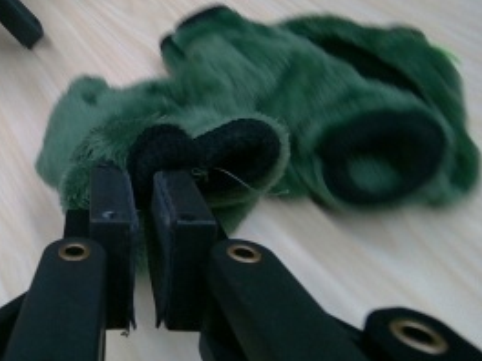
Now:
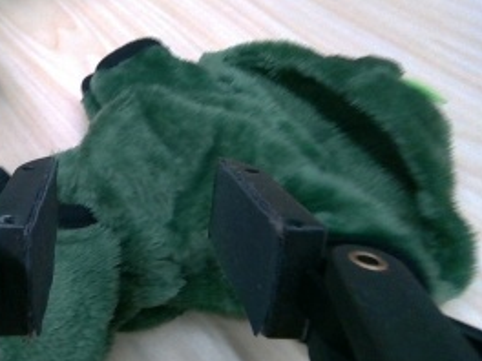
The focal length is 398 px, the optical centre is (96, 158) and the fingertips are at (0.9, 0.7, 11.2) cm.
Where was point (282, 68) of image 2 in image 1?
[325, 34]
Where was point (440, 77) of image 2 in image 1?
[451, 50]
